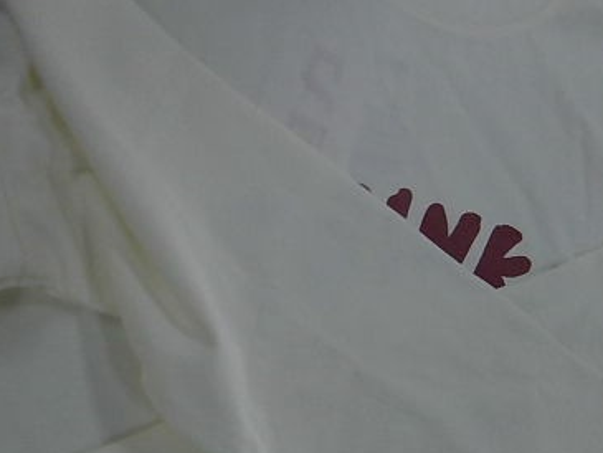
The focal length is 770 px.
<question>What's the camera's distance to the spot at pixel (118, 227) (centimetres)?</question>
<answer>Maybe 28.5 cm.</answer>
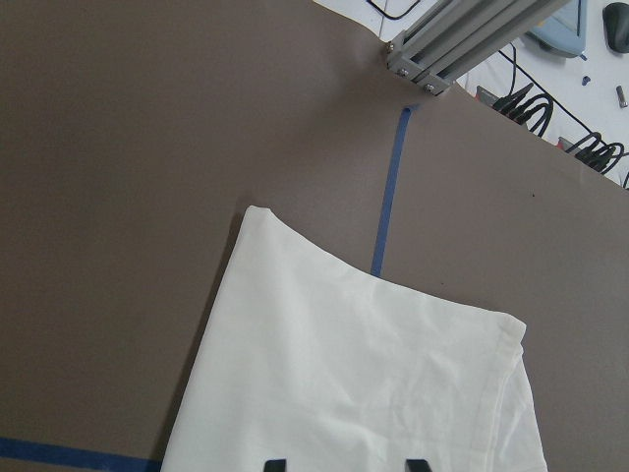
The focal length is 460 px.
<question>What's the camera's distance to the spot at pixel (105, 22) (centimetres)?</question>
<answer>Maybe 33.3 cm.</answer>
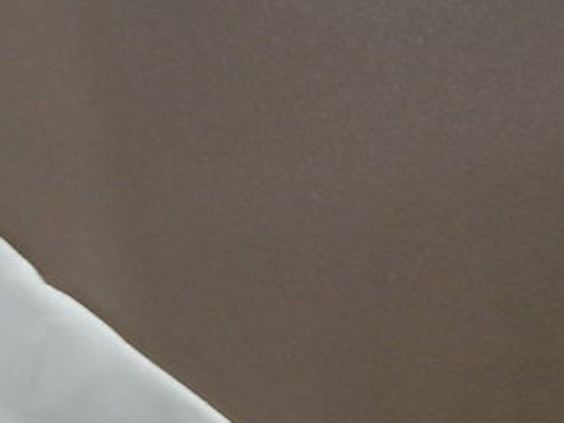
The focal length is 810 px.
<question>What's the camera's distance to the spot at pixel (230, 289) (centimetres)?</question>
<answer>Maybe 17.3 cm.</answer>
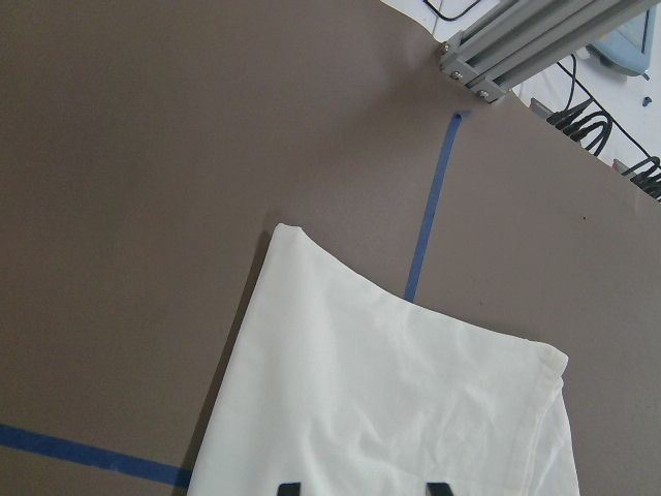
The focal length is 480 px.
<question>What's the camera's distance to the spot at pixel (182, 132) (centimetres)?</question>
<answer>Maybe 32.4 cm.</answer>
